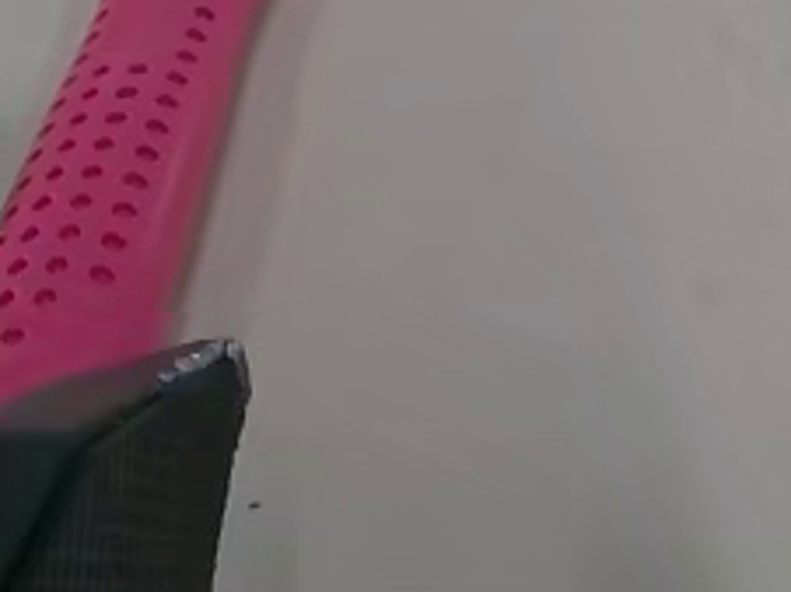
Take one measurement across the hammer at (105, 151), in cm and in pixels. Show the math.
Physical size ~ 2.1 cm
Edge pixels: (41, 131), (208, 183)
Size in the image = sqrt((208 - 41)**2 + (183 - 131)**2) = 175 px
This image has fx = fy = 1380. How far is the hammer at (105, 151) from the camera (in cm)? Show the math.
Distance = focal length * physical size / size in the image = 1380 * 2.1 / 175 = 16.6 cm
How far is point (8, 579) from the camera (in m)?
0.064
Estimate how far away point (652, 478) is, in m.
0.148
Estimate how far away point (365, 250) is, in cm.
17.1
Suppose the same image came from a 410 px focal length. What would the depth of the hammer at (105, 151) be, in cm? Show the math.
Distance = focal length * physical size / size in the image = 410 * 2.1 / 175 = 4.9 cm
